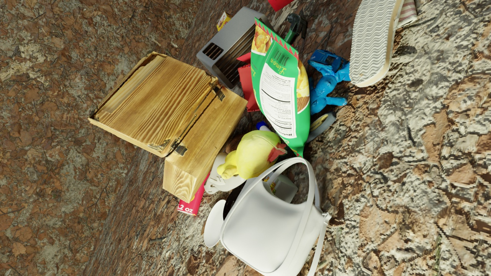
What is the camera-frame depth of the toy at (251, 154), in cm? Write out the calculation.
Edge pixels: (223, 178), (275, 133)
Physical size across the line of sight ≈ 16.2 cm
Apparent size = √((275 − 223)² + (178 − 133)²) = 69 px
Focal length ≈ 350 px
Distance from the camera = focal length × physical size ÷ apparent size = 350 × 16.2 ÷ 69 = 82.2 cm
